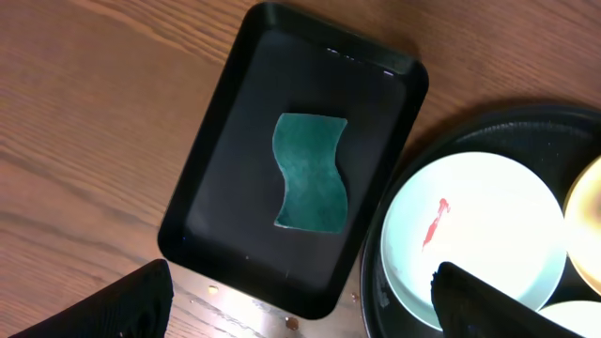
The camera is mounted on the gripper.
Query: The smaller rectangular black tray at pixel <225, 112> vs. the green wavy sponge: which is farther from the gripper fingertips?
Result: the smaller rectangular black tray
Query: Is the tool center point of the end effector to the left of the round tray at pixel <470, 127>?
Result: yes
